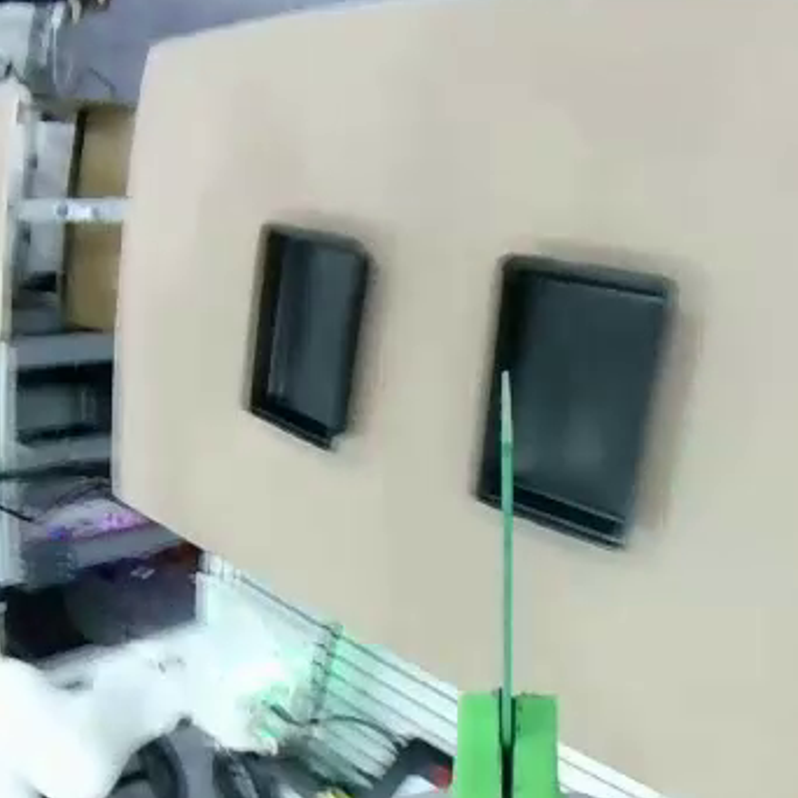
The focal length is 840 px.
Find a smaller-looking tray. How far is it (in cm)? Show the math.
Pixel: (316, 274)
Endpoints: (290, 433), (319, 234)
Size in the image = √((319 − 290)² + (433 − 234)²) = 201 px
True size ≈ 18.9 cm
Distance from the camera = focal length × true size / size in the image = 840 × 18.9 / 201 = 79.0 cm
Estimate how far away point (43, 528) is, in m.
2.183
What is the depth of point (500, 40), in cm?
58.6
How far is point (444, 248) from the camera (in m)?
0.657
